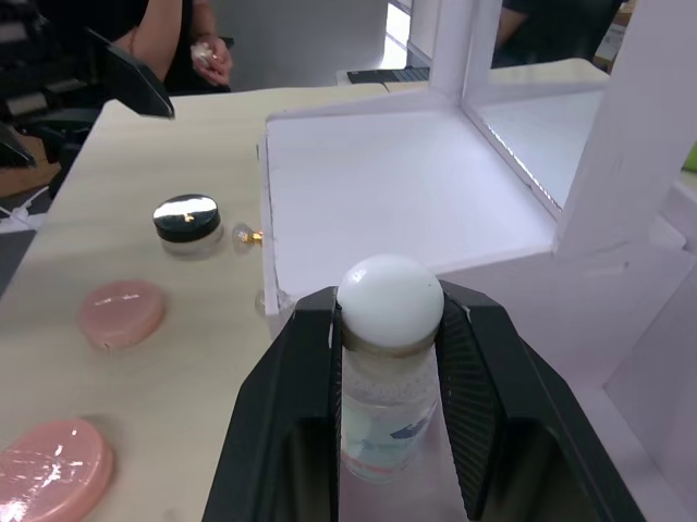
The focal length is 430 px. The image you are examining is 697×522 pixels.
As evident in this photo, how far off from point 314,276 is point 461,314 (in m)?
0.099

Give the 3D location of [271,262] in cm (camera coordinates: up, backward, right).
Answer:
(-0.2, -18.0, -3.2)

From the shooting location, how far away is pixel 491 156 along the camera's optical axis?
0.237m

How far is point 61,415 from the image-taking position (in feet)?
0.821

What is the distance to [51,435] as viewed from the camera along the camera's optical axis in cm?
23.3

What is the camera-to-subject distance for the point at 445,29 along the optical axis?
0.840 ft

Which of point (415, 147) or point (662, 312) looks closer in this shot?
point (662, 312)

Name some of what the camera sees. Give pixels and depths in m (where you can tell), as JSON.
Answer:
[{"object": "white-capped bottle", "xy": [391, 305], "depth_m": 0.084}, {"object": "person", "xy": [180, 34]}, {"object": "black-lidded compact", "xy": [188, 223], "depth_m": 0.348}]

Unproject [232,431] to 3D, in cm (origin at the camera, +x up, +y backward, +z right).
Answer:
(-2.5, -6.1, -1.7)

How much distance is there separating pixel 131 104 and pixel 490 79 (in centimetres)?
21.2

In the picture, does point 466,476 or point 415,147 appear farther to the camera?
point 415,147

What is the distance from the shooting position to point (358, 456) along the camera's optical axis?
0.138 metres

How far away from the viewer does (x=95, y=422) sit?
24.9cm

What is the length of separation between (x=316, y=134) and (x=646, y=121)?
0.582 feet

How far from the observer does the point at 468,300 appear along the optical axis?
0.083 meters

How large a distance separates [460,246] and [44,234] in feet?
1.217

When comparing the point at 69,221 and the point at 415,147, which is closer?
the point at 415,147

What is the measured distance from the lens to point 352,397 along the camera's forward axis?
107 millimetres
